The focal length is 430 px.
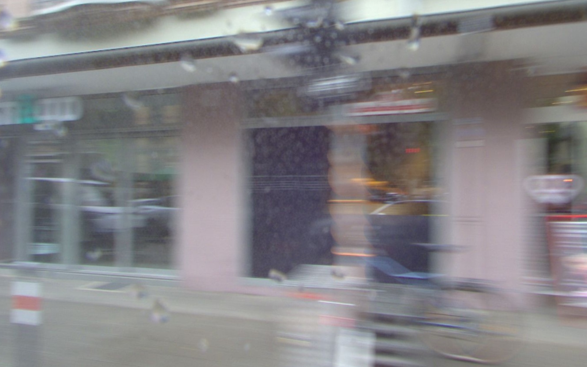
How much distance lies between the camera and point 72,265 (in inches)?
288

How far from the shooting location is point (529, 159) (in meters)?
5.04

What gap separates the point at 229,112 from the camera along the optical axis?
21.0ft

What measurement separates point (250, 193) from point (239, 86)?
152 centimetres

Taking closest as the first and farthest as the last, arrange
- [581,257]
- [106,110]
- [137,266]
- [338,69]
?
[338,69]
[581,257]
[137,266]
[106,110]

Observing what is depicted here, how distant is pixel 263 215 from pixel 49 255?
457 centimetres

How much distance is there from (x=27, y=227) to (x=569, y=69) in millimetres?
8653

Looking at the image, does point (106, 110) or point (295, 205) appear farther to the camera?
point (106, 110)

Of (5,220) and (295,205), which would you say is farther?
(5,220)

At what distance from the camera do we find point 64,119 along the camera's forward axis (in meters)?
6.80

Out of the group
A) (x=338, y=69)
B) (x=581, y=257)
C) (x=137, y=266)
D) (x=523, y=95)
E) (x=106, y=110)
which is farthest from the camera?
(x=106, y=110)

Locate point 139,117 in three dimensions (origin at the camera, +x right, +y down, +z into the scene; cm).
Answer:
(-325, -134, 930)

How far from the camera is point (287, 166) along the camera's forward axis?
6.08 m

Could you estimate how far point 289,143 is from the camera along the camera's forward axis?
239 inches

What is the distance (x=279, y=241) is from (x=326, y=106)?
3.18 m

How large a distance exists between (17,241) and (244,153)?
556 cm

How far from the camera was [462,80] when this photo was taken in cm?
533

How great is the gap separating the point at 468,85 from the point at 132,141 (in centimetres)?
515

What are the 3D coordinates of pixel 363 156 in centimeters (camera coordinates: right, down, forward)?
(314, -114, 1913)

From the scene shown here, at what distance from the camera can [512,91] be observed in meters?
5.13

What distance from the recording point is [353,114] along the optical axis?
336 centimetres

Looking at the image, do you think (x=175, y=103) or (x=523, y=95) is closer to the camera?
(x=523, y=95)

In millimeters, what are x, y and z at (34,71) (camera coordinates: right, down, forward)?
(-3633, -1517, 6275)
